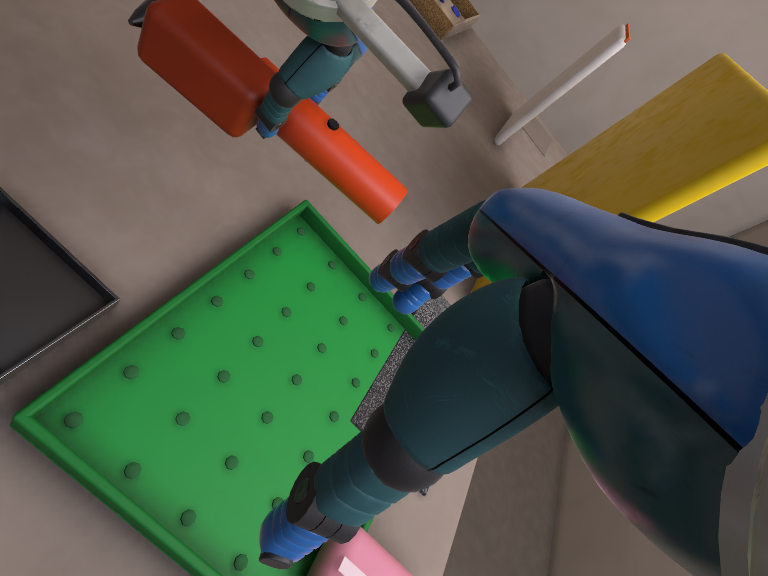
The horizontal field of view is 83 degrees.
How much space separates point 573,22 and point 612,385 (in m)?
2.602

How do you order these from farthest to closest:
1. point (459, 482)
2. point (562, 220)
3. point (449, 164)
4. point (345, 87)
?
1. point (449, 164)
2. point (345, 87)
3. point (459, 482)
4. point (562, 220)

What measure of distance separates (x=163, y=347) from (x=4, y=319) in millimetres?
110

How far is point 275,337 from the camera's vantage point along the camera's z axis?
0.459 metres

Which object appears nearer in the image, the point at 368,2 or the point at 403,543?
the point at 368,2

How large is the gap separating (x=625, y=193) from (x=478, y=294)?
0.607m

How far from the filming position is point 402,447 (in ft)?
0.317

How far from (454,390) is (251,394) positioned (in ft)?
1.206

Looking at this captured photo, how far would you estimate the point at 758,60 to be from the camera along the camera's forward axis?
1926mm

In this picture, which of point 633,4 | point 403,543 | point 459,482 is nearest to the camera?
point 403,543

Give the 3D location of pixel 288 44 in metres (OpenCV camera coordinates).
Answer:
(-0.157, -0.401, 0.712)

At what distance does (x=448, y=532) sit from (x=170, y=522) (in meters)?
0.310

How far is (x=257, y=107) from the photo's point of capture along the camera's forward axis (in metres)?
0.305

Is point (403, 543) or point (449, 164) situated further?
point (449, 164)

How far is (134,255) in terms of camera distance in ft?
1.328

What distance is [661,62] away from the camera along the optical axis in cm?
206.7

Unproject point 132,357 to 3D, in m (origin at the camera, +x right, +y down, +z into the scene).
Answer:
(-0.211, 0.058, 0.364)

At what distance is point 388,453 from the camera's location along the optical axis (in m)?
0.099

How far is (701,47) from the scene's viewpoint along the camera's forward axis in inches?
77.95

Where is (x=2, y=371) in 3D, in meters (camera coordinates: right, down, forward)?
(-0.271, 0.059, 0.308)

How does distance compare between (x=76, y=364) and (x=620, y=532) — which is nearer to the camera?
(x=76, y=364)

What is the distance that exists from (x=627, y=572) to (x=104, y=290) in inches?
68.85

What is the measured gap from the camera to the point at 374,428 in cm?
10.5
